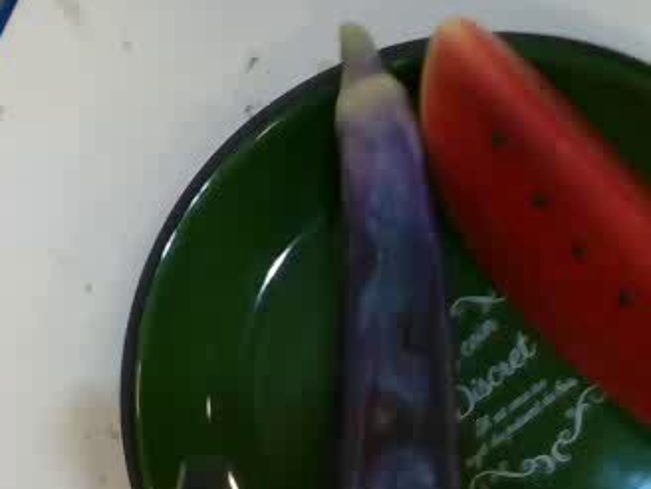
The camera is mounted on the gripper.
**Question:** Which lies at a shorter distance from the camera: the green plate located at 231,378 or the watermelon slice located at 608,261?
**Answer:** The watermelon slice.

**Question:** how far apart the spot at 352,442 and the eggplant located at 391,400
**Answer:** 1.8 cm.

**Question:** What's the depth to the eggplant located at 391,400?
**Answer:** 35.4 cm.

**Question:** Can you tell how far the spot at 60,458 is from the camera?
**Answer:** 40.7 cm.

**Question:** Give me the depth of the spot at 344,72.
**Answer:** 39.4 cm.

